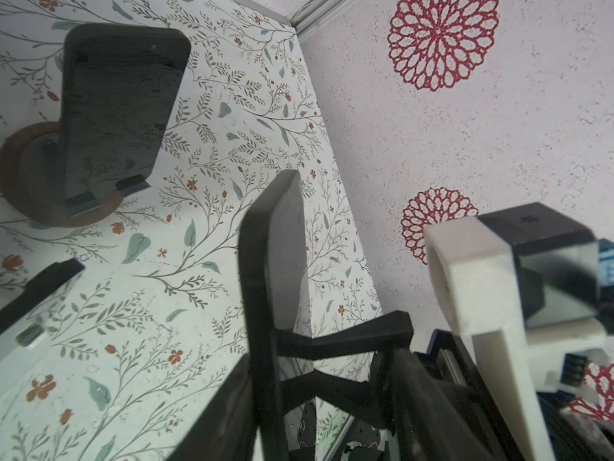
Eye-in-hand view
> With depth held fixed, what translation aligns the gripper with the broad dark phone at pixel (x=124, y=64) (cm)? Round it.
12 left and 7 up
> Advance the TCP 8.8 centimetres along its approach direction: would it remain short of the broad dark phone at pixel (x=124, y=64)? Answer yes or no.
yes
